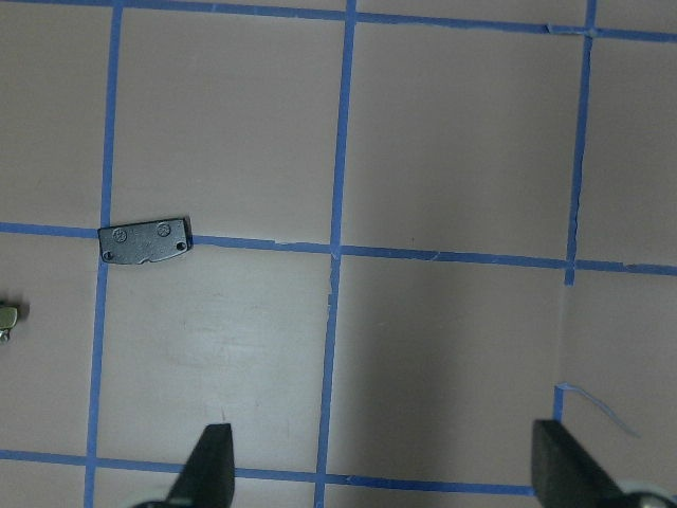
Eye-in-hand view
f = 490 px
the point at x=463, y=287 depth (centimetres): 51
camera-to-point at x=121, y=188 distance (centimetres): 51
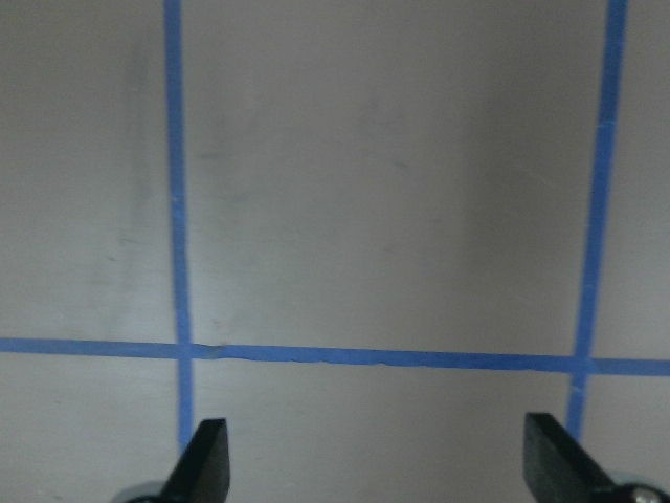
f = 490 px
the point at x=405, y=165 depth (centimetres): 28
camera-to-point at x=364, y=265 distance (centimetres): 29
